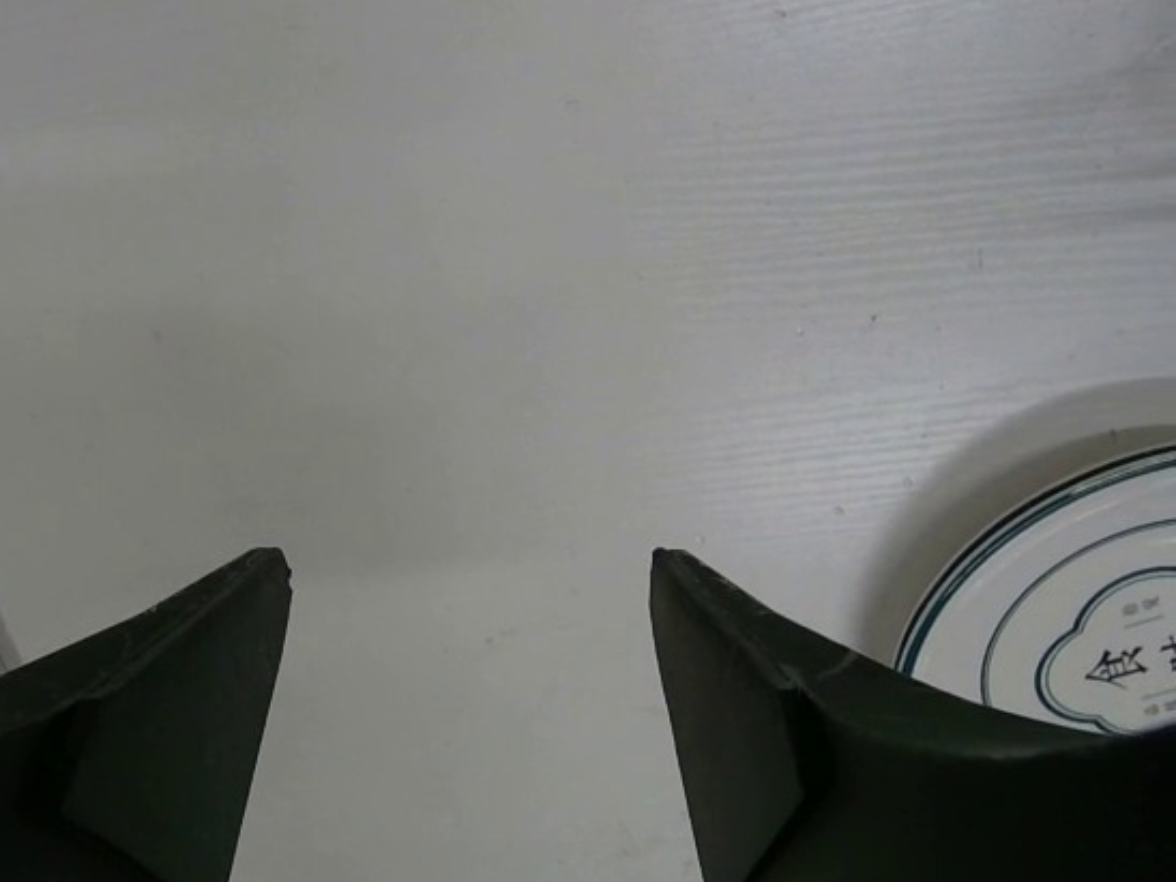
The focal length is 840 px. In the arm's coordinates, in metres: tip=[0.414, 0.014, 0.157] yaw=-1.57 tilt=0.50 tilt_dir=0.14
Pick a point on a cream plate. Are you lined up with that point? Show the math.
Cream plate: pixel (1050, 623)
Going straight down, the gripper lands at: (510, 361)
Gap right in the image ≈ 0.193 m
Gap up in the image ≈ -0.091 m
Image right, in the arm's axes = (cos(yaw), sin(yaw)) = (cos(-1.57), sin(-1.57)) = (0.001, -1.000)
Image up, in the arm's axes = (-sin(yaw), cos(yaw)) = (1.000, 0.001)
Move = gap right × image right + gap up × image up = 0.193 × (0.001, -1.000) + (-0.091) × (1.000, 0.001) = (-0.091, -0.193) m
New position = tip + move = (0.414, 0.014) + (-0.091, -0.193) = (0.323, -0.179) m
Distance to move = √((-0.091)² + (-0.193)²) = 0.213 m
Lined up (within 0.02 m)? 0.213 ≥ 0.02, so no
